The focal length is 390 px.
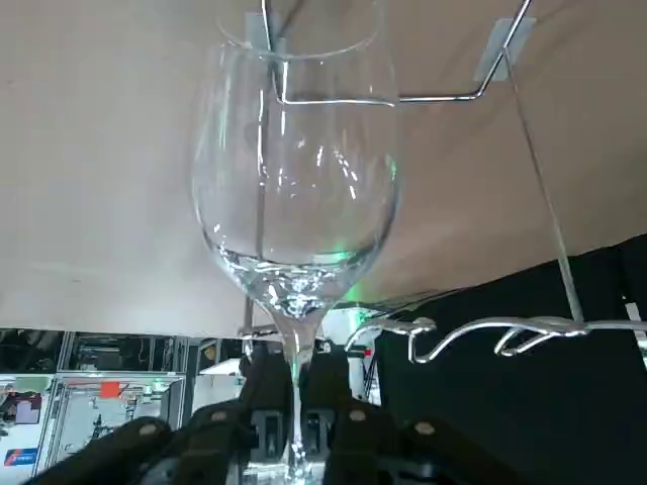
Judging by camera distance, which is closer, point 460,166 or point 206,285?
point 460,166

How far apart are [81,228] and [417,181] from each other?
0.544 m

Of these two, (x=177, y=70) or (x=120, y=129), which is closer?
(x=177, y=70)

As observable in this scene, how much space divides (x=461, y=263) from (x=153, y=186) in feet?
2.118

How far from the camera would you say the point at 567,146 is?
46.7 cm

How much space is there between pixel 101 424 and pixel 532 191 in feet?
18.163

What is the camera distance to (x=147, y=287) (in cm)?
97.0

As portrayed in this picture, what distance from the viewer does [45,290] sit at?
975 millimetres

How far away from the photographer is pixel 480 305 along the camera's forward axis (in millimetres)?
1101

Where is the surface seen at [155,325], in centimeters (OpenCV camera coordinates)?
(-62.9, 29.0, 142.7)

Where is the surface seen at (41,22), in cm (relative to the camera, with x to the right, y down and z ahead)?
(-21.9, -17.3, 30.0)

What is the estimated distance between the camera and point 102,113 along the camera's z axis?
39.3cm

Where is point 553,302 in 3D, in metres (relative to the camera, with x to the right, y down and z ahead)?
(0.571, 0.141, 0.977)

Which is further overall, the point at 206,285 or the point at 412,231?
the point at 206,285

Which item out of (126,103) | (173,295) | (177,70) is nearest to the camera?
(177,70)

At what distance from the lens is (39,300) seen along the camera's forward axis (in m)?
1.067

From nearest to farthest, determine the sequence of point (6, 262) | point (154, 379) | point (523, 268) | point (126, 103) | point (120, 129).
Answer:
point (126, 103) → point (120, 129) → point (6, 262) → point (523, 268) → point (154, 379)

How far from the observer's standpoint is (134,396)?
4.738 meters

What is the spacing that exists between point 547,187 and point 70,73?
1.936 ft

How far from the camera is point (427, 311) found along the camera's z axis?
4.008ft

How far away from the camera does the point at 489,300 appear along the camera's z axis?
1.083m

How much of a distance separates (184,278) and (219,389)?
3949 mm

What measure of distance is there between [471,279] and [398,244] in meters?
0.345
